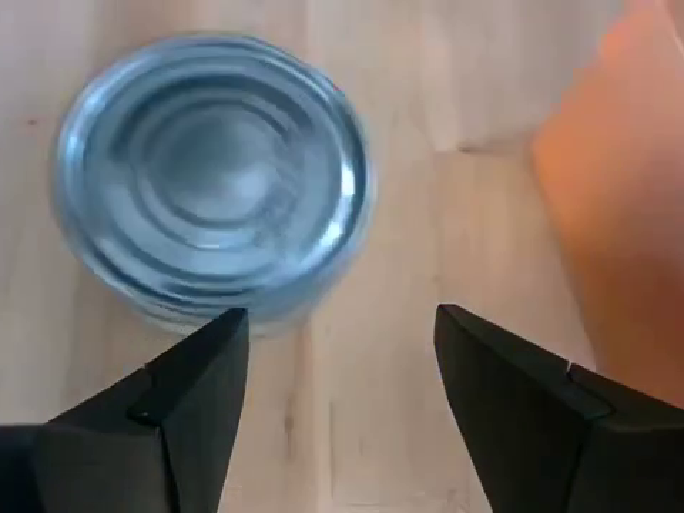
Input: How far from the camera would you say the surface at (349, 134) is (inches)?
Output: 4.9
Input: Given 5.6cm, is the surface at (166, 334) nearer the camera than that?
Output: No.
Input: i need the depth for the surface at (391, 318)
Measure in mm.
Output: 150
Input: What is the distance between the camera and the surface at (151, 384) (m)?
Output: 0.066
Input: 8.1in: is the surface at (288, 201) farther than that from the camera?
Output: No.
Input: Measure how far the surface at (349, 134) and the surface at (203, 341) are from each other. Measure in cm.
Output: 7.0
